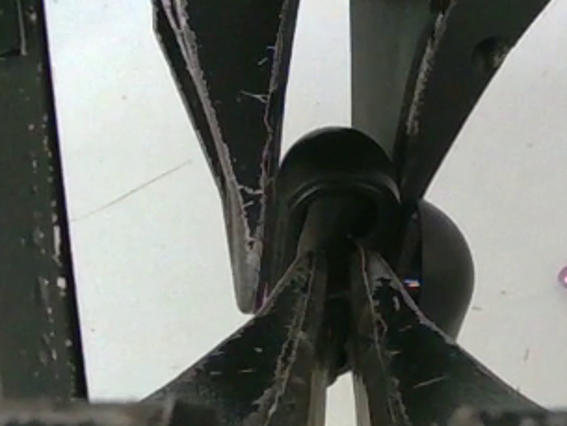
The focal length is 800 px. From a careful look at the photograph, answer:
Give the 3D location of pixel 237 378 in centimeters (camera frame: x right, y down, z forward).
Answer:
(-0.5, 1.7, 8.6)

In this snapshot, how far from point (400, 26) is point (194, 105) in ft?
0.169

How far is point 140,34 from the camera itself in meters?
0.467

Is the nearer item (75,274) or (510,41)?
(510,41)

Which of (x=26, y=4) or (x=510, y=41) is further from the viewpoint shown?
(x=26, y=4)

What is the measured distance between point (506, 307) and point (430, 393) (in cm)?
38.1

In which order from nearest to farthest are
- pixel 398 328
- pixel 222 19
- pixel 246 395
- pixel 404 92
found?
pixel 246 395 → pixel 398 328 → pixel 222 19 → pixel 404 92

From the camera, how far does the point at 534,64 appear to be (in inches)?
17.97

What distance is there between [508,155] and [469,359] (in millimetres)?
380

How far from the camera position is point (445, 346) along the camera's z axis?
0.095 metres

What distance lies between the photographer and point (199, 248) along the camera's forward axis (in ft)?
1.491

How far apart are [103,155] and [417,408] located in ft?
1.328

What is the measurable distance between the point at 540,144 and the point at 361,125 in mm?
293

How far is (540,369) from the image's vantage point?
1.445 feet

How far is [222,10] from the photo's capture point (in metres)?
0.131

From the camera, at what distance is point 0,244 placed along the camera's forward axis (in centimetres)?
45.7

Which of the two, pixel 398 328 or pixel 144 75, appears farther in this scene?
pixel 144 75

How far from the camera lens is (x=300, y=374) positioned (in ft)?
0.295

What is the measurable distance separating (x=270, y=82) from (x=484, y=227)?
0.326 m

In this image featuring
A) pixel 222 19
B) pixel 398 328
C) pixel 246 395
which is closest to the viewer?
pixel 246 395

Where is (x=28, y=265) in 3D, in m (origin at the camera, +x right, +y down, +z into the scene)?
(-0.140, 0.028, 0.455)

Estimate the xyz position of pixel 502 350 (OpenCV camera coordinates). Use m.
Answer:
(0.123, 0.076, 0.442)

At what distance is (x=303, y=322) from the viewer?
0.346 feet
